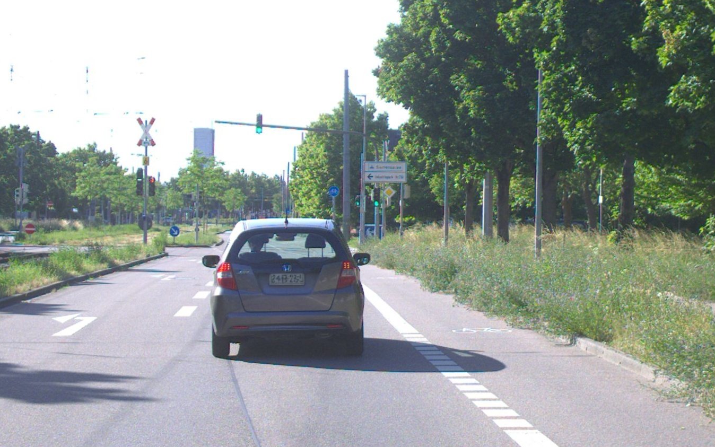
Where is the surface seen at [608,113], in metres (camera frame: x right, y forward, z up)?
(4.87, 35.21, 2.11)

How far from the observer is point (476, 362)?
1896cm

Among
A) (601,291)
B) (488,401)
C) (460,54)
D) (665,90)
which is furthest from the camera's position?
(460,54)

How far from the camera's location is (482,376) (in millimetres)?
17397

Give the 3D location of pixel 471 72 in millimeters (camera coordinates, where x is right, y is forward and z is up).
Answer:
(3688, 58666, 4849)

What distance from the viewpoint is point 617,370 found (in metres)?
17.9

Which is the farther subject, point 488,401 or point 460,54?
point 460,54

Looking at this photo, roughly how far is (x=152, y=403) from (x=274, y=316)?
389 cm

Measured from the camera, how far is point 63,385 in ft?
54.3

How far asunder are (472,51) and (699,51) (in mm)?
27066

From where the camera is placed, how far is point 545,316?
24115 millimetres

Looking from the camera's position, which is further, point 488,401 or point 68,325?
point 68,325

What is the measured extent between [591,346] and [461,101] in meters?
38.8

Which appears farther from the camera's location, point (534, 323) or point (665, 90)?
point (665, 90)

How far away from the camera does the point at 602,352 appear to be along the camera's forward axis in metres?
20.1

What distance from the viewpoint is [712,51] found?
3134cm

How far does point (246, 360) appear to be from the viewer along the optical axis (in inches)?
763

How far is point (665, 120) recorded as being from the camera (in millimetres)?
36695

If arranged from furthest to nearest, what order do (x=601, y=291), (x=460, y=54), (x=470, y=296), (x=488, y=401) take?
(x=460, y=54), (x=470, y=296), (x=601, y=291), (x=488, y=401)

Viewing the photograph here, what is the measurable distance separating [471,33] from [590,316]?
37.8m

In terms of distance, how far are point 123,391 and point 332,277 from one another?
351 cm

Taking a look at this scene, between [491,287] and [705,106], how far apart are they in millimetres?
7351

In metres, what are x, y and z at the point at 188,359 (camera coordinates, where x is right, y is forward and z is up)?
(-1.79, 19.29, -1.43)
